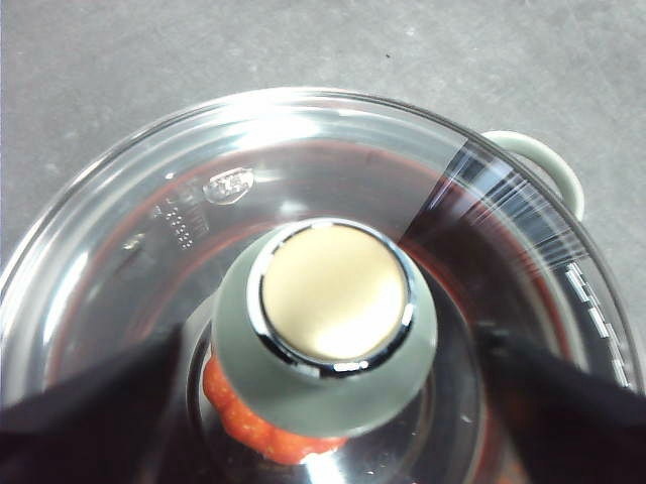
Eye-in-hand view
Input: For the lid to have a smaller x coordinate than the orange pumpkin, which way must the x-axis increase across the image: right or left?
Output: right
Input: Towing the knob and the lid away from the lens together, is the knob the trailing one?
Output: yes
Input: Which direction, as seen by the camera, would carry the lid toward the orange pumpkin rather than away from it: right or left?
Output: right
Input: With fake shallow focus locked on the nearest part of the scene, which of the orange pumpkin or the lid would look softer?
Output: the lid
